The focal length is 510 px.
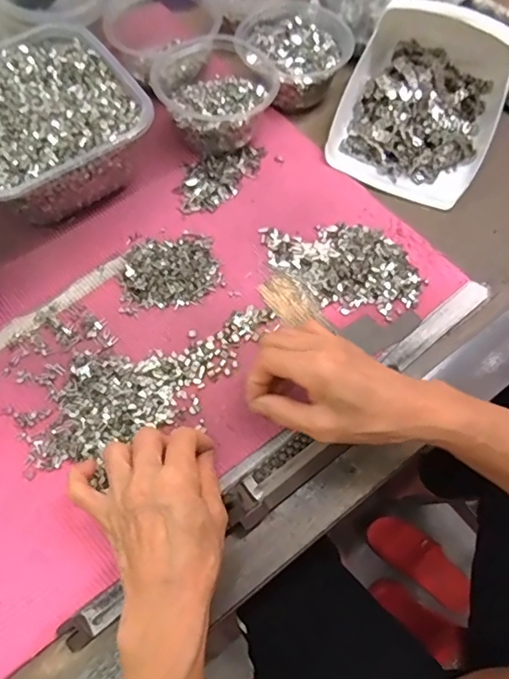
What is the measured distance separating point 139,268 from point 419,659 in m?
0.49

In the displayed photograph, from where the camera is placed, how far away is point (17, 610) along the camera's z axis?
33.9 centimetres

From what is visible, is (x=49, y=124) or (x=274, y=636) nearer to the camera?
(x=49, y=124)

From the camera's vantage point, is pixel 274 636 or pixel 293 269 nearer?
pixel 293 269

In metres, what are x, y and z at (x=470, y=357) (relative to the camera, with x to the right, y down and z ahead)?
(0.185, 0.016, 0.436)

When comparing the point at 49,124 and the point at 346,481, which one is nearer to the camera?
the point at 346,481

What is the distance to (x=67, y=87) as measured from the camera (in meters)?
0.48

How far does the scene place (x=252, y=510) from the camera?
0.36m

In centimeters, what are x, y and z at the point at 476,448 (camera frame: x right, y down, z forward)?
(14.7, 7.3, 33.4)

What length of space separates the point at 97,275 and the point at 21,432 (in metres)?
0.15

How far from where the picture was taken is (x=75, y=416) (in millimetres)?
400

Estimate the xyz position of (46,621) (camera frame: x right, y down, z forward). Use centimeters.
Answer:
(-14.4, 19.4, 33.7)

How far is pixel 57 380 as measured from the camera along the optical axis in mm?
417

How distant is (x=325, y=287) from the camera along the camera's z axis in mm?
460

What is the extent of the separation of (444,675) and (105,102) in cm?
64.8

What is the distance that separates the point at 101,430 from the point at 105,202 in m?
0.23

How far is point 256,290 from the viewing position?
0.46 meters

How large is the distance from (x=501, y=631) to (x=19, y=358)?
536 mm

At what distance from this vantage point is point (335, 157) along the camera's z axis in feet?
1.74

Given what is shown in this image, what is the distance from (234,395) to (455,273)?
0.23m

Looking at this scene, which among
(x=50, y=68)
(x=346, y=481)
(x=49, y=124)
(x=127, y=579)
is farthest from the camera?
(x=50, y=68)

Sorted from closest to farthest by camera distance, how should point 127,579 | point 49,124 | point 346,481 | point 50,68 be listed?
1. point 127,579
2. point 346,481
3. point 49,124
4. point 50,68

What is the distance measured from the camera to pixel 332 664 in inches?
20.17
